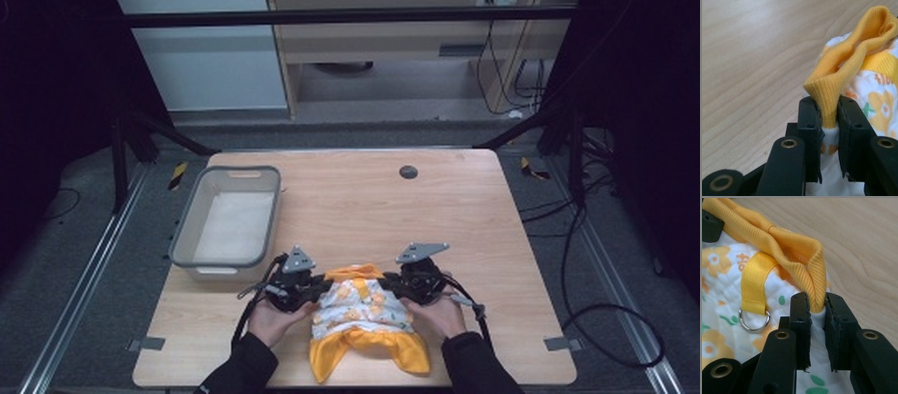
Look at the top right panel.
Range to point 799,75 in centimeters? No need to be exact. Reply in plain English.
Point 799,75 sits 19 cm from the camera.
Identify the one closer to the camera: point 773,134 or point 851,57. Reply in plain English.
Of point 851,57 and point 773,134, the one nearer the lens is point 851,57.
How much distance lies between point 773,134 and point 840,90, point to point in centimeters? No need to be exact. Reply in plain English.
From point 773,134 to point 840,90 it is 8 cm.
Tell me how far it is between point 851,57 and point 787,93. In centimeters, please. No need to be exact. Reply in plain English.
The segment joining point 851,57 and point 787,93 has a length of 8 cm.
